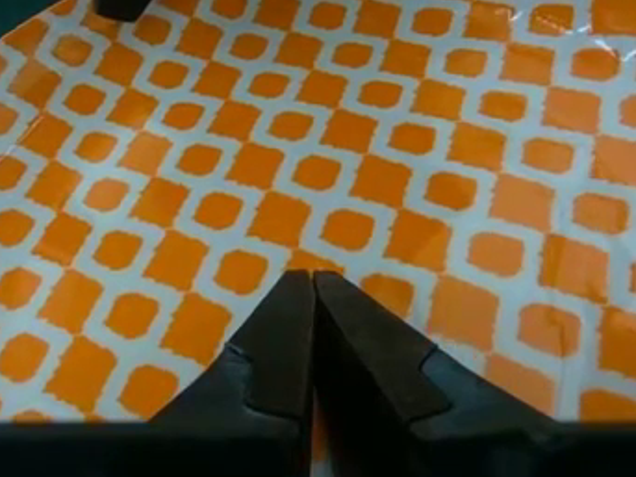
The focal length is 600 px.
> Is the gap between the fingertips and the patterned plate near x=462, y=104 smaller than 120 millimetres? Answer yes or no.
Yes
